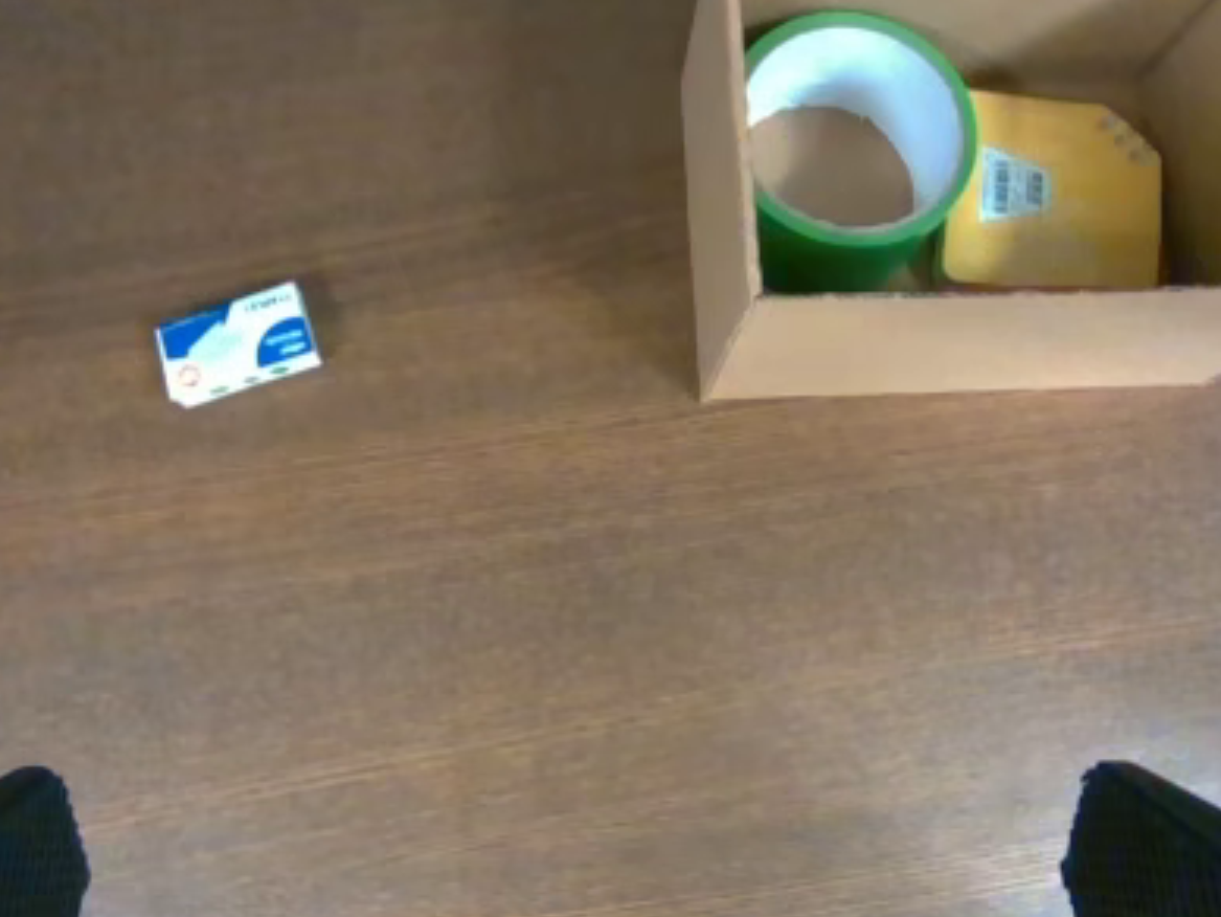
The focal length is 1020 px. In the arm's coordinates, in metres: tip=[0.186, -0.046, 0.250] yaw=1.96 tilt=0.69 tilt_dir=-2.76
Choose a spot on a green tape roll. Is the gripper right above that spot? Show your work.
Green tape roll: at (842, 61)
Going straight down, the gripper lands at: (577, 732)
Gap right in the image ≈ 0.095 m
Gap up in the image ≈ 0.241 m
Image right, in the arm's axes = (cos(yaw), sin(yaw)) = (cos(1.96), sin(1.96)) = (-0.379, 0.925)
Image up, in the arm's axes = (-sin(yaw), cos(yaw)) = (-0.925, -0.379)
Move = gap right × image right + gap up × image up = 0.095 × (-0.379, 0.925) + 0.241 × (-0.925, -0.379) = (-0.259, -0.003) m
Target = tip + move = (0.186, -0.046) + (-0.259, -0.003) = (-0.073, -0.049) m
Length of the move = √((-0.259)² + (-0.003)²) = 0.259 m
Lined up (within 0.02 m)? 0.259 ≥ 0.02, so no
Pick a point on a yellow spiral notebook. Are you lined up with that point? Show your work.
Yellow spiral notebook: at (1049, 224)
Going straight down, the gripper lands at: (577, 732)
Gap right in the image ≈ 0.174 m
Gap up in the image ≈ 0.185 m
Image right, in the arm's axes = (cos(yaw), sin(yaw)) = (cos(1.96), sin(1.96)) = (-0.379, 0.925)
Image up, in the arm's axes = (-sin(yaw), cos(yaw)) = (-0.925, -0.379)
Move = gap right × image right + gap up × image up = 0.174 × (-0.379, 0.925) + 0.185 × (-0.925, -0.379) = (-0.237, 0.091) m
Target = tip + move = (0.186, -0.046) + (-0.237, 0.091) = (-0.051, 0.045) m
Length of the move = √((-0.237)² + 0.091²) = 0.254 m
Lined up (within 0.02 m)? 0.254 ≥ 0.02, so no
